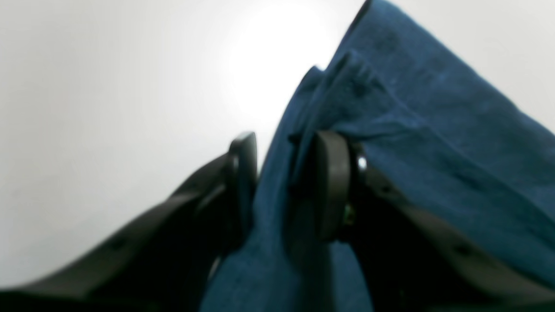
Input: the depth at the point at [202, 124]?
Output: About 11.8 centimetres from the camera.
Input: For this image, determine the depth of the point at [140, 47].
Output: 11.8 centimetres, roughly.
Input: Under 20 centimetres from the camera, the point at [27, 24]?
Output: Yes.
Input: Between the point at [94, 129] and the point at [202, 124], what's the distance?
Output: My estimate is 4.4 centimetres.
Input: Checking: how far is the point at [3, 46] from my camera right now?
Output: Around 11.1 centimetres.
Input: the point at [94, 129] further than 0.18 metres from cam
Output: No.
